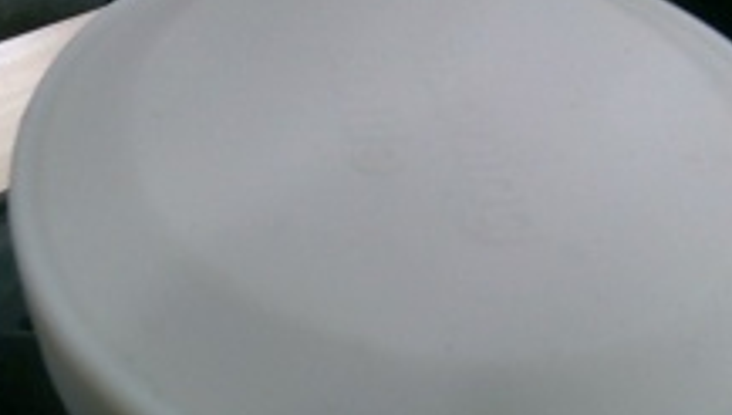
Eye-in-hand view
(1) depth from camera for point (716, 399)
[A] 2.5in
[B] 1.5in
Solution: A
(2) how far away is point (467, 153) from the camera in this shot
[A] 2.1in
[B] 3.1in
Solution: B
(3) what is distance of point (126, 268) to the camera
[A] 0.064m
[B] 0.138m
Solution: A
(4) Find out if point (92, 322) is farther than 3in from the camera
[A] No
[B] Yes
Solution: A
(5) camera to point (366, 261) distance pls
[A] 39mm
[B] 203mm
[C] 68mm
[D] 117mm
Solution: C
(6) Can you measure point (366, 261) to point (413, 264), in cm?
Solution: 0.4cm
